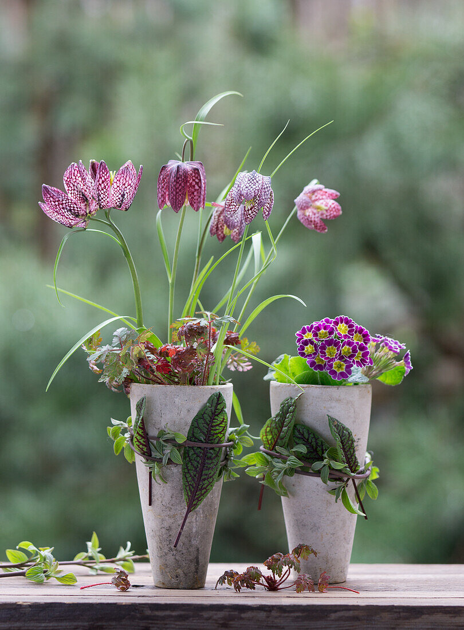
Q: how wide the plant stem at x=173, y=272 is in millimeters? Number only.
A: 4
Q: how wide the wreath of leaves around pot at x=186, y=451 is in millimeters? Number only.
A: 113
Q: The veined leaf at x=203, y=457, length end to end in millimeters? Number only.
A: 131
